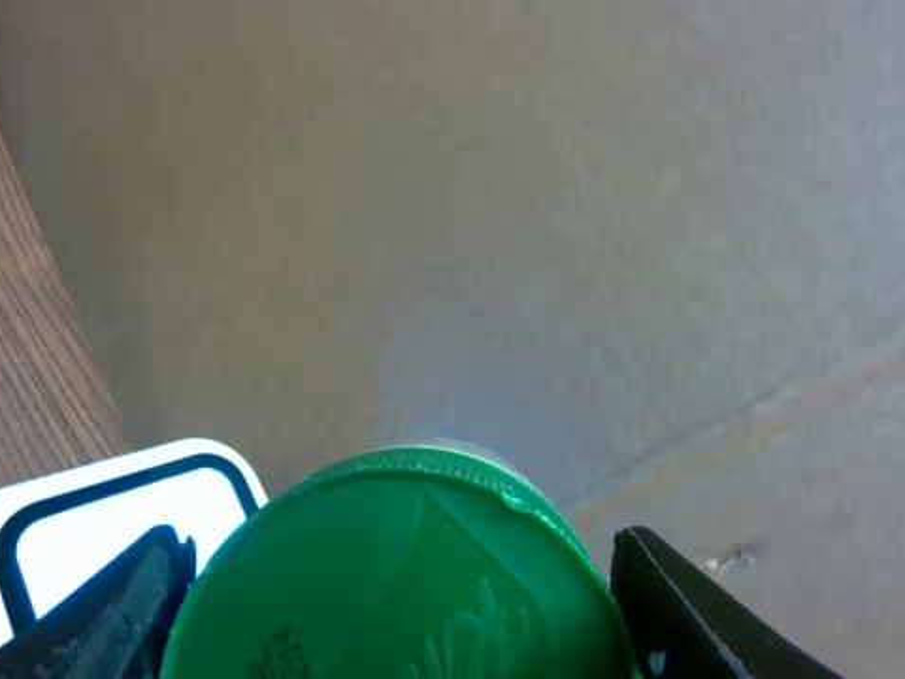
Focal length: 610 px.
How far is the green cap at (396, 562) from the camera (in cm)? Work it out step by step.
Real size ≈ 5.3 cm
Edge pixels: (210, 562), (592, 562)
Size in the image = 592 - 210 = 382 px
Depth = focal length · real size / size in the image = 610 · 5.3 / 382 = 8.5 cm
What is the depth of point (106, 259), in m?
0.354
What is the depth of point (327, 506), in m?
0.085
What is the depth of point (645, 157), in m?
0.233
